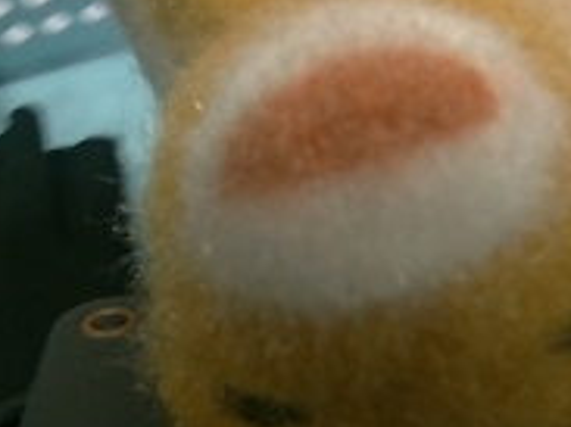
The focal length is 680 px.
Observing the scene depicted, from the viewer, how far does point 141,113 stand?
0.850 ft

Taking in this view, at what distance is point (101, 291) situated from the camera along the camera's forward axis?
211 mm

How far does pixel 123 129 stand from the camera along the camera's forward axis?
0.851 feet

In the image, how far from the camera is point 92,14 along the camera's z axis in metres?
0.26

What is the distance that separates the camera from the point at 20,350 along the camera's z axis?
0.20 m

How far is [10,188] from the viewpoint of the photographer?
0.737 ft

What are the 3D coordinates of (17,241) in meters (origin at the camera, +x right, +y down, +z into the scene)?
(-0.083, 0.009, 0.217)

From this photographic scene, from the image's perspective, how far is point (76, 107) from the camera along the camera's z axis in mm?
264

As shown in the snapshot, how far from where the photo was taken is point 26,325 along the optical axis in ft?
0.68

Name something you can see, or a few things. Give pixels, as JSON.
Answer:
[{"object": "plush toy", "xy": [410, 247]}]

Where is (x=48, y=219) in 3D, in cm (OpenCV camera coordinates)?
(-7.4, 0.2, 21.9)

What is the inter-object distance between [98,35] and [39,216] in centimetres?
8.3
